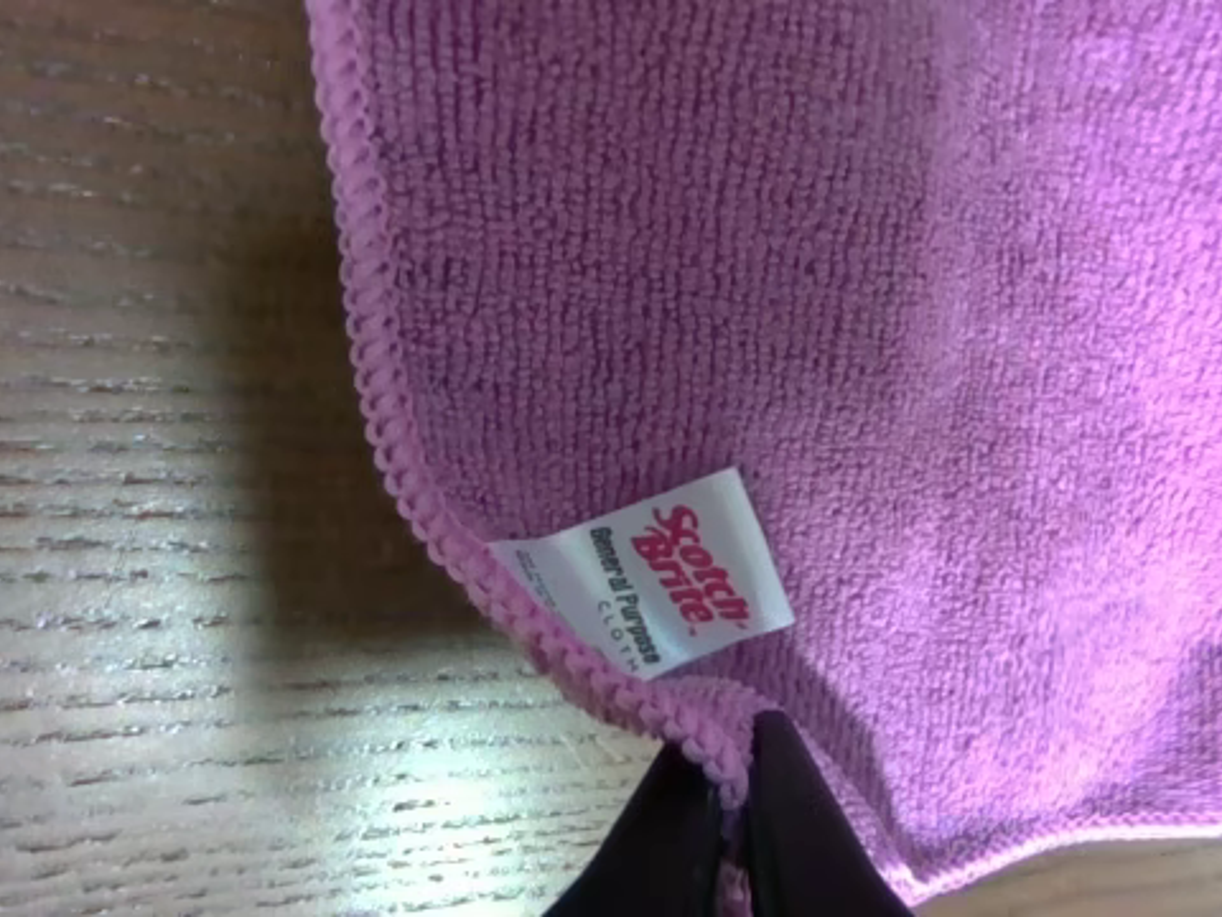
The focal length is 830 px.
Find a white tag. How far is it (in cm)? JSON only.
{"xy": [658, 582], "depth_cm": 10.5}
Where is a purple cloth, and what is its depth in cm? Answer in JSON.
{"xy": [1055, 271], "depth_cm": 11.7}
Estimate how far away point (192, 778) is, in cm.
9.6
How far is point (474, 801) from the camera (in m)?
0.109
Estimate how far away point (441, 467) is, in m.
0.094
